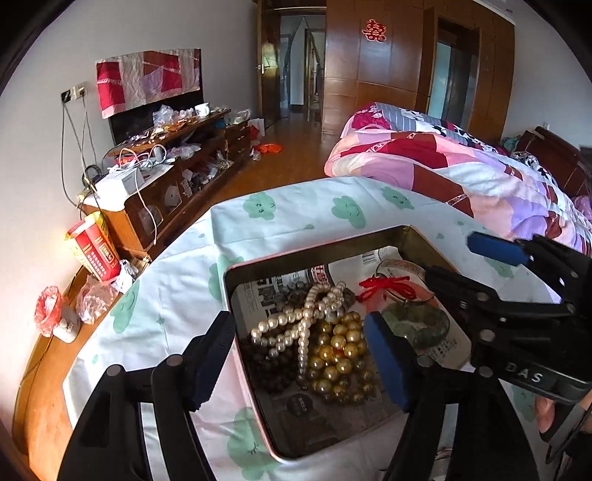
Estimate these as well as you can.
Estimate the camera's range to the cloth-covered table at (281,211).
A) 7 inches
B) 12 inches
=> B) 12 inches
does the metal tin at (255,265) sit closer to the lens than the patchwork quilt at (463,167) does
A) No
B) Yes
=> B) Yes
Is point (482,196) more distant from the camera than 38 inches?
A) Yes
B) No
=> B) No
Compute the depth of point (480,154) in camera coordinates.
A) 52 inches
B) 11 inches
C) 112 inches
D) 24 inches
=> D) 24 inches
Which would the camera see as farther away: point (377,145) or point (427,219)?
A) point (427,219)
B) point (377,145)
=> B) point (377,145)
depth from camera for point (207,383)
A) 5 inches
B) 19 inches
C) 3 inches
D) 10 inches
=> C) 3 inches
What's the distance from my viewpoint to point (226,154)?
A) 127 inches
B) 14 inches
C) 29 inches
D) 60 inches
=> D) 60 inches
